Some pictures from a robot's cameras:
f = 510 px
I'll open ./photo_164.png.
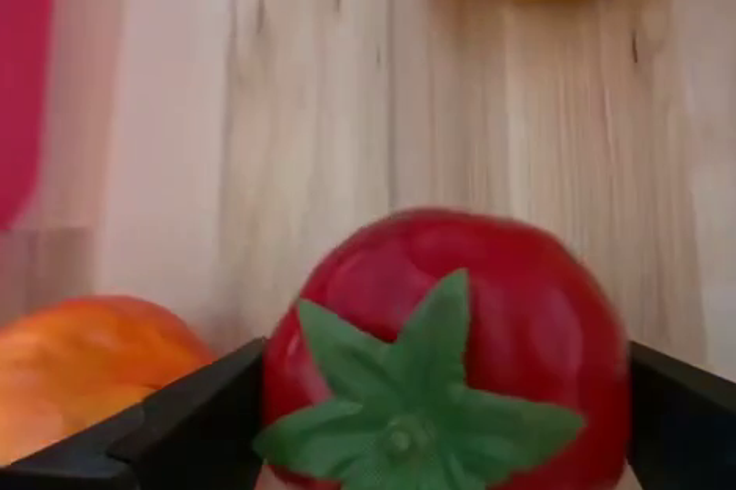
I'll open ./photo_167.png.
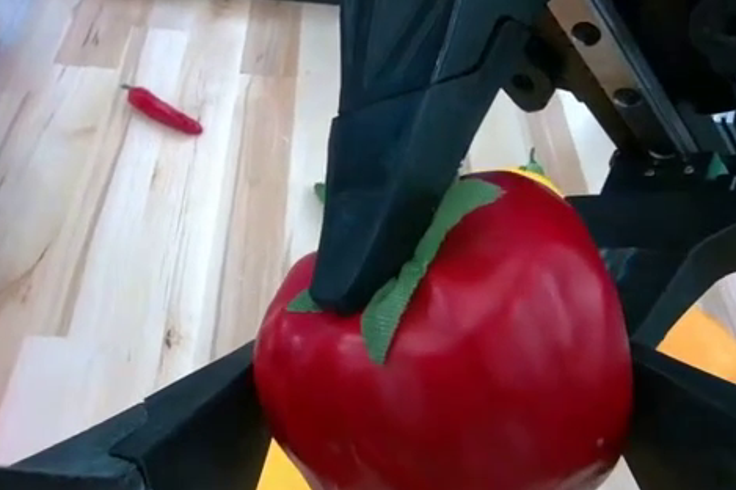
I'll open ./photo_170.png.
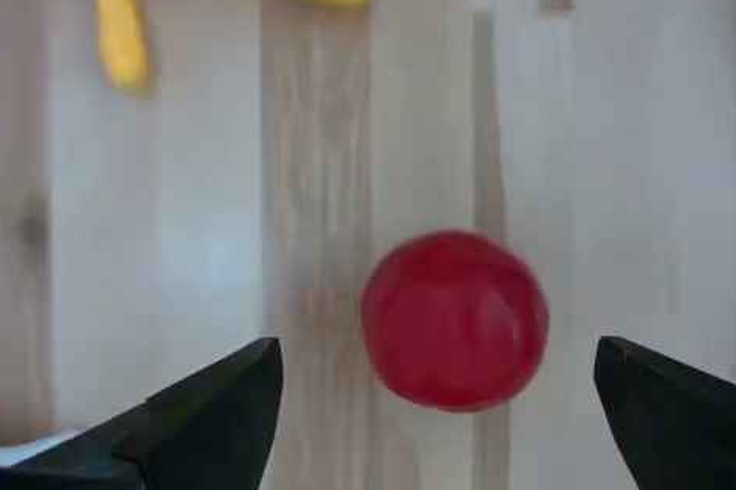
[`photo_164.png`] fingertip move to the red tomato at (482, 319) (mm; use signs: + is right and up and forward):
3, 25, -31
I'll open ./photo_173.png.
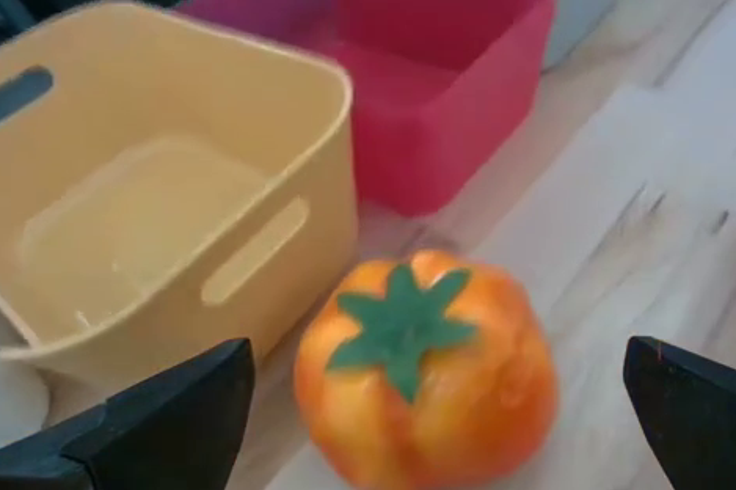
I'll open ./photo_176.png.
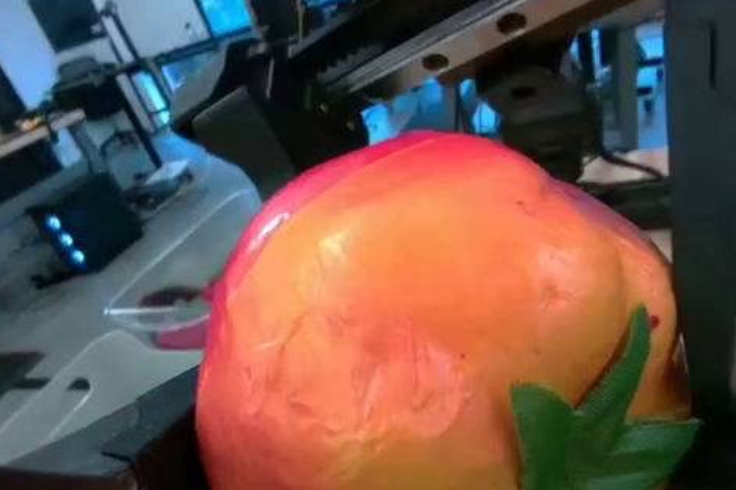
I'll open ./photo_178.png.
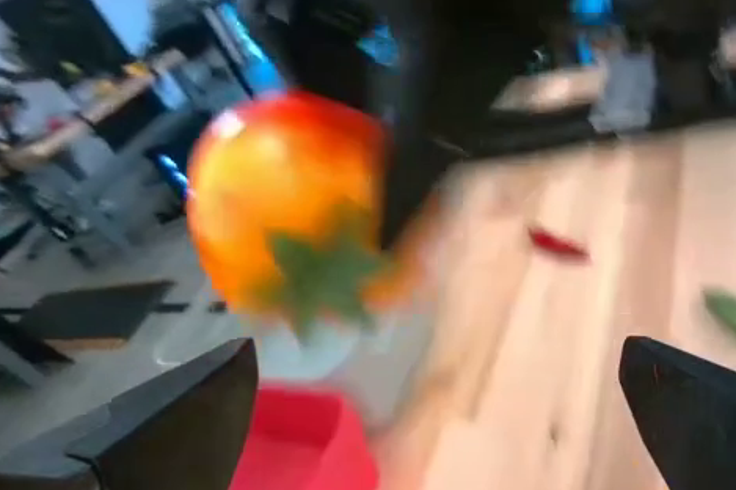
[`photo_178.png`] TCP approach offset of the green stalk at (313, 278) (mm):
36
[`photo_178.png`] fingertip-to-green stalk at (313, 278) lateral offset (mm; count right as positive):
-32
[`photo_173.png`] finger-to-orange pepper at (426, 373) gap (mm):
23
